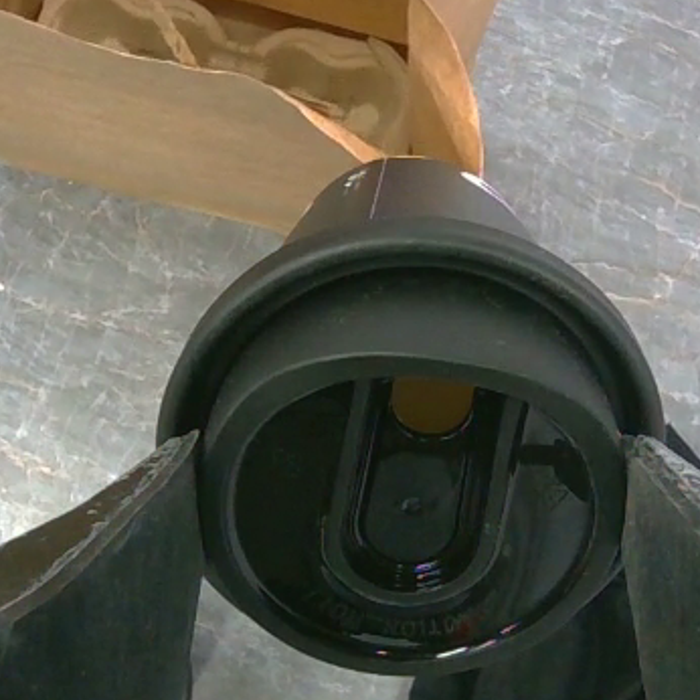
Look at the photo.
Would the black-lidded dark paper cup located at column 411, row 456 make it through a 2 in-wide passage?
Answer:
no
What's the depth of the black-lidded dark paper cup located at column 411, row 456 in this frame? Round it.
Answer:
6 in
